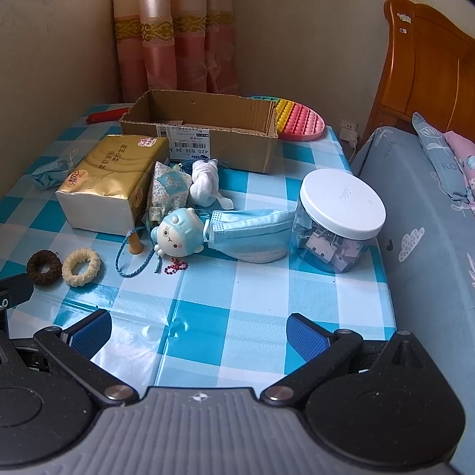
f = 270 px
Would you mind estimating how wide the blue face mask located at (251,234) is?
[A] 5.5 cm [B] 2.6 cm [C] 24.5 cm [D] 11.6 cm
[A] 5.5 cm
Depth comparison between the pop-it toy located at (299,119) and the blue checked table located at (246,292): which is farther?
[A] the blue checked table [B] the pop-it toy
[B] the pop-it toy
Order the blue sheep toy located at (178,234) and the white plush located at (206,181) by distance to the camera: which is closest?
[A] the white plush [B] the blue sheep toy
[B] the blue sheep toy
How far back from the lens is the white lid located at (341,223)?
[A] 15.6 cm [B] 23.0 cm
[B] 23.0 cm
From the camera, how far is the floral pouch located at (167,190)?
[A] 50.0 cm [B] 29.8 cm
[B] 29.8 cm
